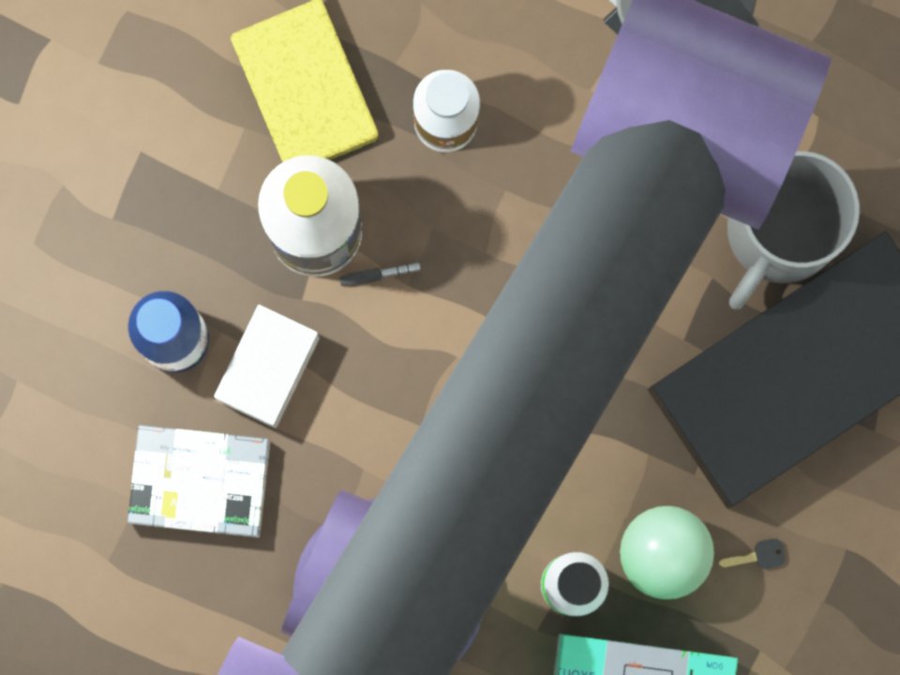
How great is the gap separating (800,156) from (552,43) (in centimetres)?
22.3

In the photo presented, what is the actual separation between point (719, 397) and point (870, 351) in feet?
0.373

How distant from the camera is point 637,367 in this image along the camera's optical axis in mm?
2253

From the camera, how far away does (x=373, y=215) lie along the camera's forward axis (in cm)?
226.1

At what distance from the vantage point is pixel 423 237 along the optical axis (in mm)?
2260

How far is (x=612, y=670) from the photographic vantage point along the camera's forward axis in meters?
2.158

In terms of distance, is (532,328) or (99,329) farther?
(99,329)

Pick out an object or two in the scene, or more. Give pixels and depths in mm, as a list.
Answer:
- sponge [305, 84]: 2241 mm
- block [267, 367]: 2201 mm

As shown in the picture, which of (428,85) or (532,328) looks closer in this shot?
(532,328)

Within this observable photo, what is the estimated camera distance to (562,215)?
166.8 centimetres

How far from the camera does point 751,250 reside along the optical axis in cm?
218.3

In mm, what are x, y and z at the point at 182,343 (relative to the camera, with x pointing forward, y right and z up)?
(2139, -186, -4)

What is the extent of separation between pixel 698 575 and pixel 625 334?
57.0cm

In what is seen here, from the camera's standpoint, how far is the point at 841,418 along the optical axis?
2.209 meters

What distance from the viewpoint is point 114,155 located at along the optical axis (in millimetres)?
2263

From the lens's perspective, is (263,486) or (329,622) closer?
(329,622)

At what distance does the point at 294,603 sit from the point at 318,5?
46.0 centimetres

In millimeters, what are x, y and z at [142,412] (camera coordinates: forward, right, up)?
(2247, -224, -54)
